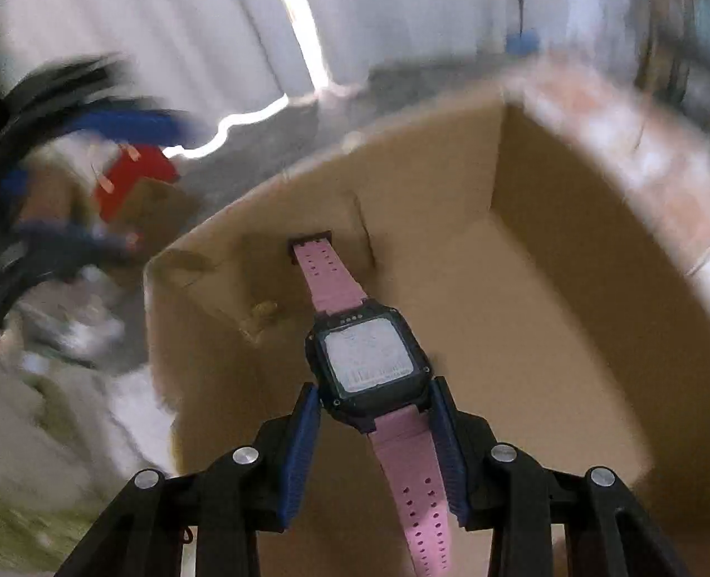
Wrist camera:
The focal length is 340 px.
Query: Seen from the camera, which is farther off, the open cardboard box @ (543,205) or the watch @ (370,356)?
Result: open cardboard box
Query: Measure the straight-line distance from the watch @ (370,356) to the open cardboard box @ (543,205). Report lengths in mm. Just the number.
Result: 164
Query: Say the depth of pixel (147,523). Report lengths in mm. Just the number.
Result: 47
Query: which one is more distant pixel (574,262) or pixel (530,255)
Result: pixel (530,255)
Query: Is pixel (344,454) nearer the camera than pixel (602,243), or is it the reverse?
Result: pixel (602,243)
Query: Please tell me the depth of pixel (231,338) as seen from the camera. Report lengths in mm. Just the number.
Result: 212
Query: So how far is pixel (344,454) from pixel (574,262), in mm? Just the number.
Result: 199
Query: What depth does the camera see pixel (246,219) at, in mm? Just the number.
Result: 166
